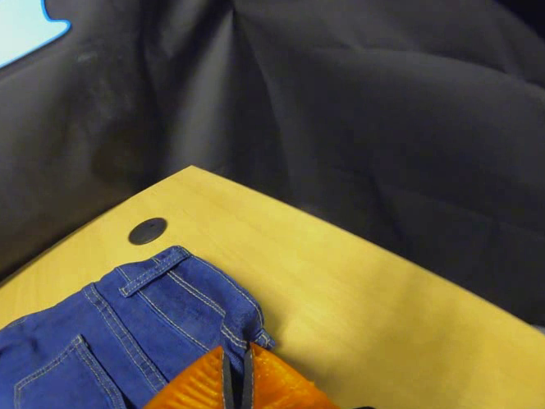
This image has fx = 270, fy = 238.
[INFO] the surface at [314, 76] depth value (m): 0.452
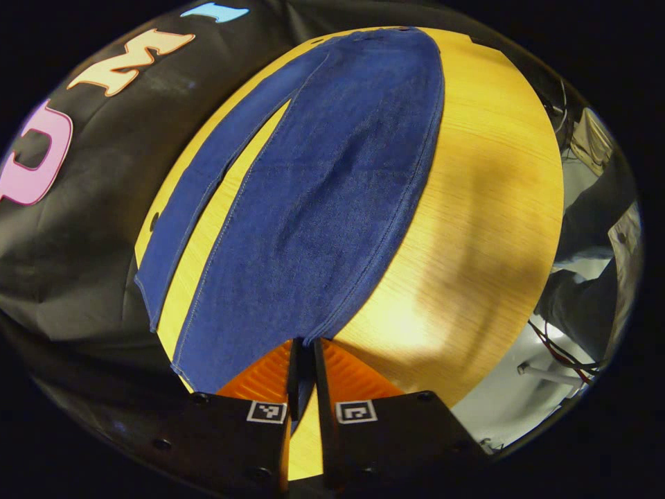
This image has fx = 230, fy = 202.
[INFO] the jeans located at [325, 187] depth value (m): 0.160
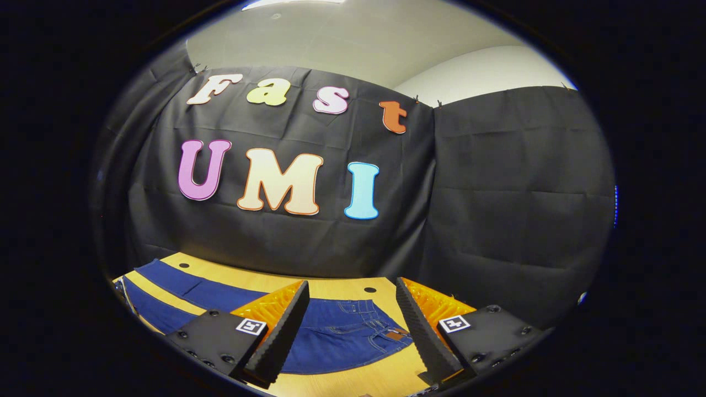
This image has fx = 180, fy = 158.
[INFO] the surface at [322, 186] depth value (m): 0.693
